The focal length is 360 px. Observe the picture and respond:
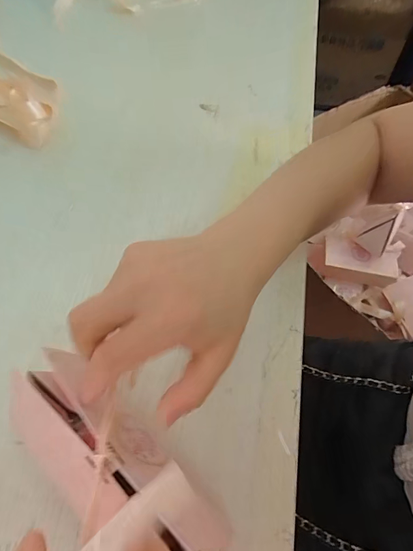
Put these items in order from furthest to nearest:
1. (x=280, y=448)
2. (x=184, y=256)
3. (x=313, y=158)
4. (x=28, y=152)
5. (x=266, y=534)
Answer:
(x=28, y=152) → (x=313, y=158) → (x=280, y=448) → (x=266, y=534) → (x=184, y=256)

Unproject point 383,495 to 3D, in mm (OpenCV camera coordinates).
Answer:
(172, 215, 343)

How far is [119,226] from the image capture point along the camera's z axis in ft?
1.251

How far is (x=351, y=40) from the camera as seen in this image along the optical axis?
1312 mm

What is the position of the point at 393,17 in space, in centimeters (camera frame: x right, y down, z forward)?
(60.4, -82.8, 126.7)

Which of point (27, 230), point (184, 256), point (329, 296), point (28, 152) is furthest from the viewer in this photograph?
point (329, 296)

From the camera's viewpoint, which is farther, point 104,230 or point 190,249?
point 104,230

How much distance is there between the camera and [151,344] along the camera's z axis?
0.185 m

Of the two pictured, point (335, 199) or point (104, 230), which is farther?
point (104, 230)

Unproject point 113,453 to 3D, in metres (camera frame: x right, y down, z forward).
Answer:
(-0.051, 0.097, 0.189)

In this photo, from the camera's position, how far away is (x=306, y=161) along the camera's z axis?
30.6 centimetres

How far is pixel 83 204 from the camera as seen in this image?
15.32 inches

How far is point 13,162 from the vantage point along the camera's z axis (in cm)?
42.1

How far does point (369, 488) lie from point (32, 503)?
0.308 m

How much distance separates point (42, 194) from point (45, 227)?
0.133ft

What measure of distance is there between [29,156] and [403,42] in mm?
1427

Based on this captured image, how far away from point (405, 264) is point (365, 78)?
2.997 feet

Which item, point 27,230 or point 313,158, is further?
point 27,230

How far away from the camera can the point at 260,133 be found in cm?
47.0

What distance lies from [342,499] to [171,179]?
1.279 feet

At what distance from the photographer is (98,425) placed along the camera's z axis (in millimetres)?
195

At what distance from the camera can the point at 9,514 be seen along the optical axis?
24.1 cm

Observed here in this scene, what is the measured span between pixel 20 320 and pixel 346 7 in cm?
144.6
